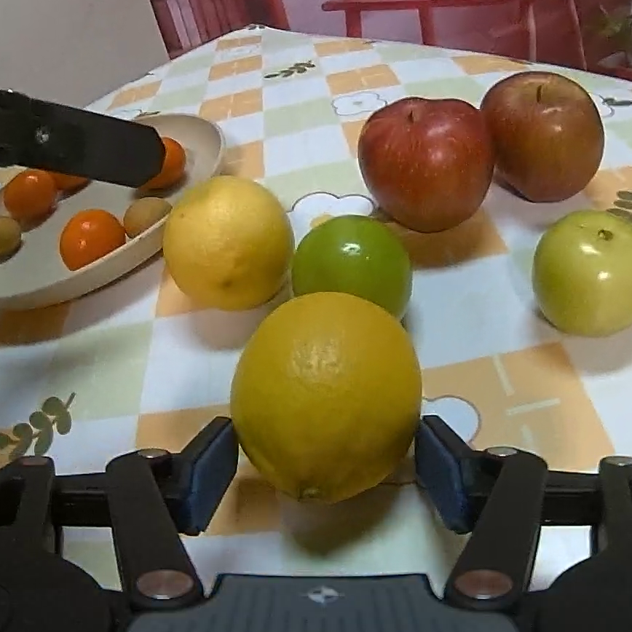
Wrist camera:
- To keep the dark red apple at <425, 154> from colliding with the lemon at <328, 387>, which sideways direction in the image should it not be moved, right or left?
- Left
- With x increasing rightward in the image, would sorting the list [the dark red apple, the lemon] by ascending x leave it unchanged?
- No
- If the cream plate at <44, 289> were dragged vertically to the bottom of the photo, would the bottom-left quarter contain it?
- Yes
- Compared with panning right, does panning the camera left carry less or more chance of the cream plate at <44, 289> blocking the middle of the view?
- More
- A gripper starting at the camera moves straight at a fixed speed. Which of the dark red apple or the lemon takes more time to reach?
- The dark red apple
